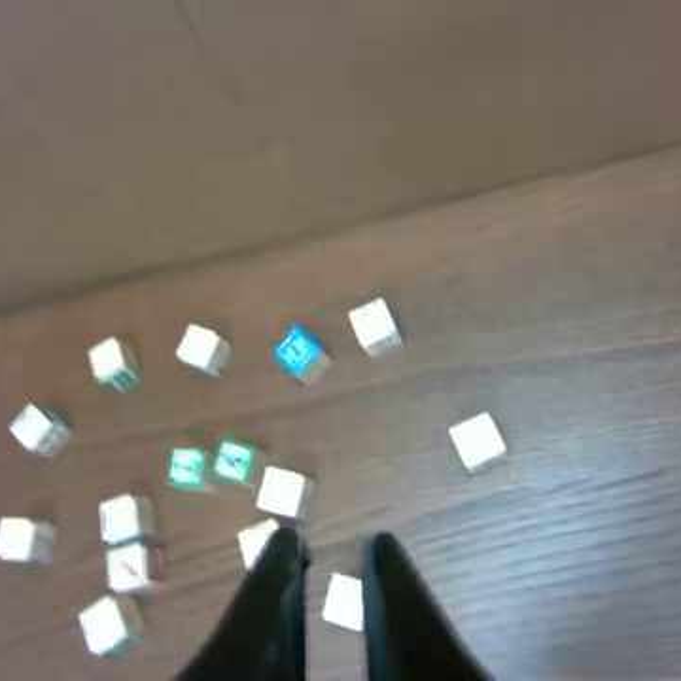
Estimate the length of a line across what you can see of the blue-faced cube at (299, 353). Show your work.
Real size ≈ 4.2 cm
Edge pixels: (284, 338), (320, 374)
Apparent size = √((320 − 284)² + (374 − 338)²) = 51 px
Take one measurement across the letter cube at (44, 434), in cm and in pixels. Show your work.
Real size ≈ 4.8 cm
Edge pixels: (21, 411), (58, 449)
Apparent size = √((58 − 21)² + (449 − 411)²) = 53 px
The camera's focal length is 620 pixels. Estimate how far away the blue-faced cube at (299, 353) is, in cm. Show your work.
Depth = focal length × real size ÷ apparent size = 620 × 4.2 ÷ 51 = 51.1 cm
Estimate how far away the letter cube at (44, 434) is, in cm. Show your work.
Depth = focal length × real size ÷ apparent size = 620 × 4.8 ÷ 53 = 56.2 cm
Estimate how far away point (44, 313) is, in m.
0.65
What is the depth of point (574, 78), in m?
0.42
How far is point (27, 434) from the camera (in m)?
0.55
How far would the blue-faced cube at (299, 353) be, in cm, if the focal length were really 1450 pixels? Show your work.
Depth = focal length × real size ÷ apparent size = 1450 × 4.2 ÷ 51 = 119.4 cm
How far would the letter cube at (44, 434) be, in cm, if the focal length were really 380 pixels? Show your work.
Depth = focal length × real size ÷ apparent size = 380 × 4.8 ÷ 53 = 34.4 cm
